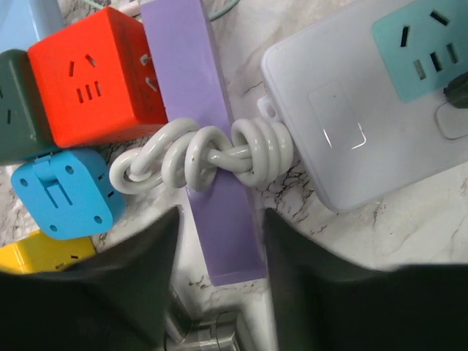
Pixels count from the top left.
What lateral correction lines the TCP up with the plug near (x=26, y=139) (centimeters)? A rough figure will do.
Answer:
left 11 cm
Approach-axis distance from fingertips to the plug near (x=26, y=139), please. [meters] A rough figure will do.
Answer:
0.04 m
